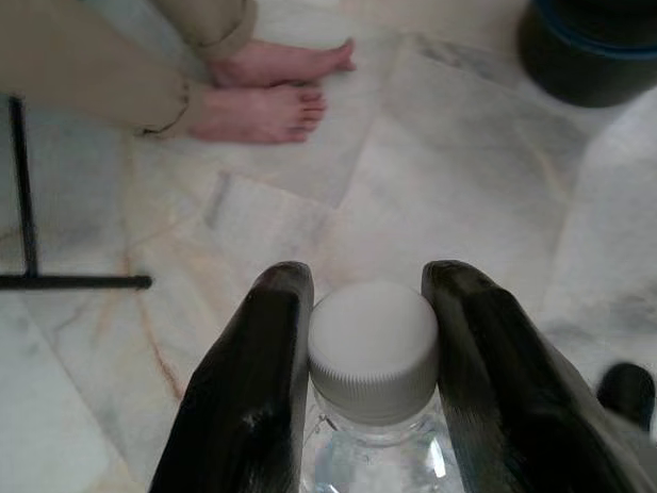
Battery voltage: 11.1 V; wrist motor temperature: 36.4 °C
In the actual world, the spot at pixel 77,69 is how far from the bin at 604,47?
58.2 cm.
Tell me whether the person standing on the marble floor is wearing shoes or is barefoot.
The person is barefoot.
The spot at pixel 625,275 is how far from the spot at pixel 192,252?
65.0 cm.
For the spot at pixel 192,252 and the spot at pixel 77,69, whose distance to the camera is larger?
The spot at pixel 192,252.
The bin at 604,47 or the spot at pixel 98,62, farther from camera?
The bin at 604,47.
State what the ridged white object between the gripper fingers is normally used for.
It is a screw cap used to seal a bottle.
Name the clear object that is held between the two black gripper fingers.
It is a clear plastic bottle.
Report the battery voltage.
11.1 V
